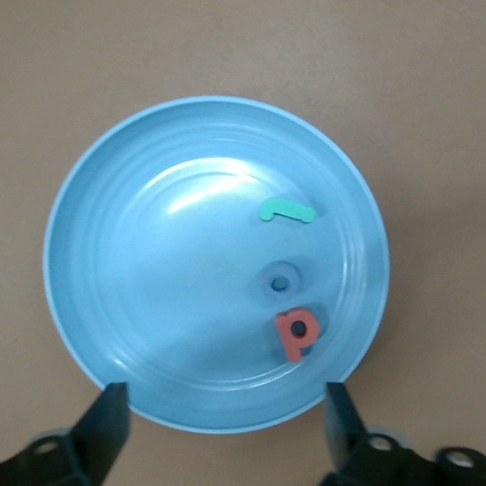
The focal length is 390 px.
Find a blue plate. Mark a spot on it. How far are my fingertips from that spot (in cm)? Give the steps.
Where the fingertips would meet: at (227, 395), depth ≈ 16.4 cm
Blue plate: at (127, 264), depth ≈ 24.4 cm
Forward = object depth − fingertip depth = 24.4 − 16.4 = 8.0 cm
Right of the fingertips ≈ -6.7 cm
Down from the fingertips ≈ -5.1 cm
Total distance = √(forward² + right² + down²) = √(8.0² + (-6.7)² + (-5.1)²) = 11.6 cm
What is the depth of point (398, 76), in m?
0.231
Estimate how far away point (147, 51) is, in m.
0.232
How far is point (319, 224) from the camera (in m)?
0.237
